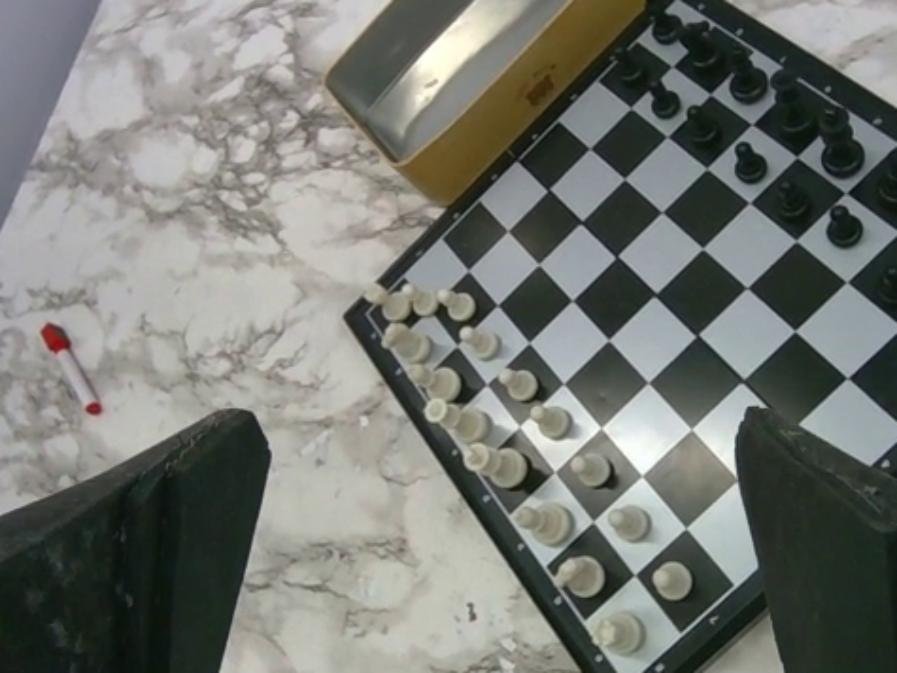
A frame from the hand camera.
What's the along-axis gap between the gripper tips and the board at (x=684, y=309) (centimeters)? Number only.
18.1
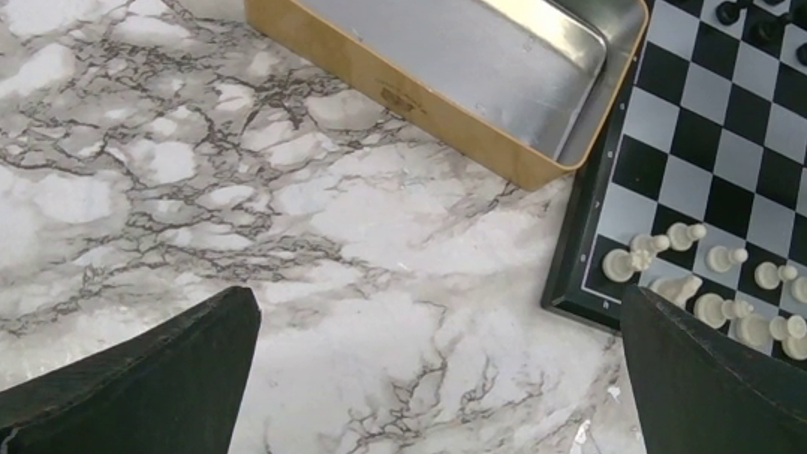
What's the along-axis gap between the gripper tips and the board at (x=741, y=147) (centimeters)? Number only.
20.9
